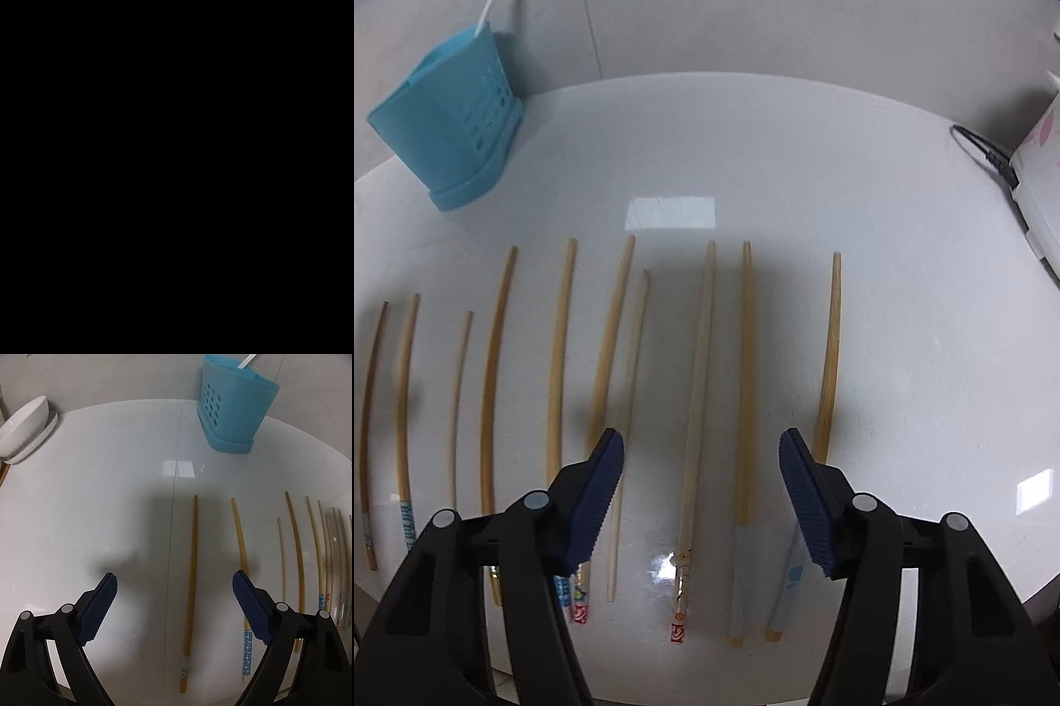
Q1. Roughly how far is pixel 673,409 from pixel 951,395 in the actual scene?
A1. 0.18 m

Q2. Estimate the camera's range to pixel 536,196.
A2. 0.22 m

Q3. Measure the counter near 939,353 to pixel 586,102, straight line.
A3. 0.39 m

